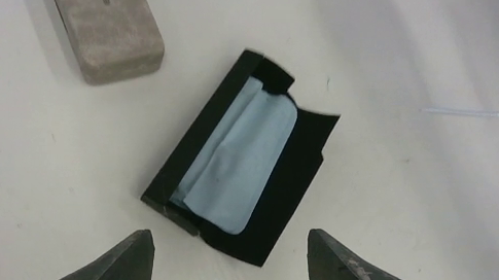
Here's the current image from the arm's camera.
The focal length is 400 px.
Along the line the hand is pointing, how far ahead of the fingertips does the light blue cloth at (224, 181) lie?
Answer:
About 0.132 meters.
